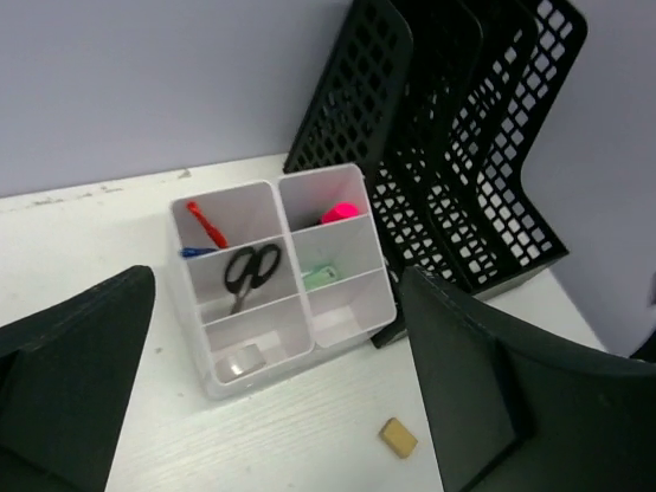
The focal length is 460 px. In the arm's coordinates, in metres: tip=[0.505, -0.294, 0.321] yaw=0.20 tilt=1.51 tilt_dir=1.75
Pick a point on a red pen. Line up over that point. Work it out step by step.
Red pen: pixel (192, 206)
Where the gripper would land: (187, 451)
Error right in the picture ≈ -0.028 m
Error up in the picture ≈ 0.167 m
Picture right, in the arm's axes = (cos(yaw), sin(yaw)) = (cos(0.20), sin(0.20)) = (0.980, 0.199)
Picture up, in the arm's axes = (-sin(yaw), cos(yaw)) = (-0.199, 0.980)
Move = error right × picture right + error up × picture up = -0.028 × (0.980, 0.199) + 0.167 × (-0.199, 0.980) = (-0.061, 0.158) m
Goal = tip + move = (0.505, -0.294) + (-0.061, 0.158) = (0.444, -0.136) m
Distance to move = √((-0.061)² + 0.158²) = 0.169 m
Already lined up (within 0.02 m)? 0.169 ≥ 0.02, so no
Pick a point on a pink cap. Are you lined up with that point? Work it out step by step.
Pink cap: pixel (345, 211)
Where the gripper would land: (187, 451)
Error right in the picture ≈ 0.120 m
Error up in the picture ≈ 0.207 m
Picture right, in the arm's axes = (cos(yaw), sin(yaw)) = (cos(0.20), sin(0.20)) = (0.980, 0.199)
Picture up, in the arm's axes = (-sin(yaw), cos(yaw)) = (-0.199, 0.980)
Move = error right × picture right + error up × picture up = 0.120 × (0.980, 0.199) + 0.207 × (-0.199, 0.980) = (0.076, 0.227) m
Goal = tip + move = (0.505, -0.294) + (0.076, 0.227) = (0.581, -0.067) m
Distance to move = √(0.076² + 0.227²) = 0.239 m
Lined up (within 0.02 m)? 0.239 ≥ 0.02, so no
